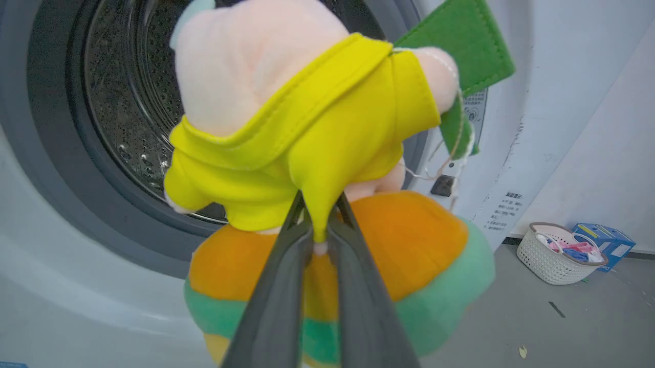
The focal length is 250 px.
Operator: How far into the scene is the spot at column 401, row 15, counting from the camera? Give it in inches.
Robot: About 6.7 in
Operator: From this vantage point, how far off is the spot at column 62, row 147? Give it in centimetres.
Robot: About 20.2 cm
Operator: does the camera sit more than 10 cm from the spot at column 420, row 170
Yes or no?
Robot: Yes
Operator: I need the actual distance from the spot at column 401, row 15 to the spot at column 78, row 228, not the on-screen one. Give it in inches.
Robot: About 12.9 in
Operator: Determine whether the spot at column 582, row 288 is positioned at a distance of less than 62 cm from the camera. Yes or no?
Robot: No
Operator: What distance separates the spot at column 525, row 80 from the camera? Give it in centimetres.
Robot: About 18.9 cm
